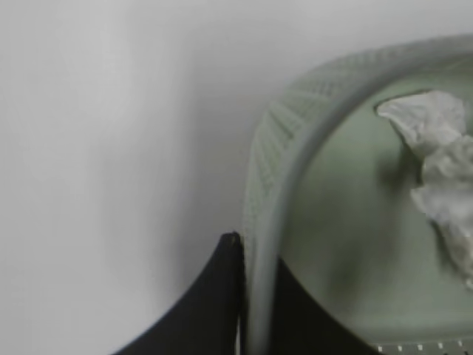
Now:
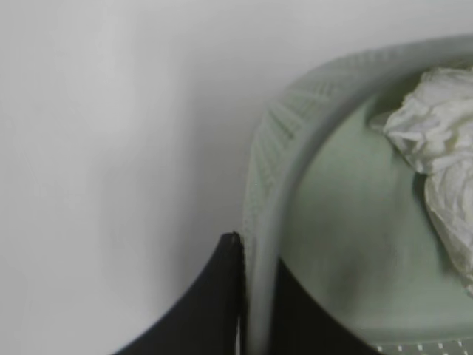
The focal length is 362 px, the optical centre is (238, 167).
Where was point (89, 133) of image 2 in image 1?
[88, 109]
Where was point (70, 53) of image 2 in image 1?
[66, 25]
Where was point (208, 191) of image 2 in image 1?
[209, 169]
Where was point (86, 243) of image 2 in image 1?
[86, 222]
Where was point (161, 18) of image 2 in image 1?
out of view
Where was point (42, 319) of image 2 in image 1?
[44, 297]
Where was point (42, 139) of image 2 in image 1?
[39, 115]
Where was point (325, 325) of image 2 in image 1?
on the gripper
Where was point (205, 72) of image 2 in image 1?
[206, 45]
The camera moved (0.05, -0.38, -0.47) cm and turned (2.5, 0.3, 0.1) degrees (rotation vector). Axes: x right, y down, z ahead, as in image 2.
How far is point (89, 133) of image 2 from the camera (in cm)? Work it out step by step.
Same point in image 1: (88, 109)
Lens distortion: small
With the camera's turn undone = (88, 109) rotated by (-2.5, -0.3, -0.1) degrees = (87, 125)
Parallax in y = 125 - 133 = -8 px, too small to triangulate
Estimated depth ~ 20.2 cm
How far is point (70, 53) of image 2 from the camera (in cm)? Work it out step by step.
Same point in image 1: (66, 25)
Lens distortion: small
With the camera's turn undone = (66, 25) rotated by (-2.5, -0.3, -0.1) degrees = (66, 43)
Parallax in y = 43 - 53 = -10 px
Pixels from centre = 43 - 167 = -124 px
Depth = (focal length * move down - pixels from centre * move ahead) / parallax = (362 * (-0.38) - (-124) * (-0.47)) / (-10) = (-137.56 - 58.28) / (-10) = -195.84 / (-10) = 19.6 cm
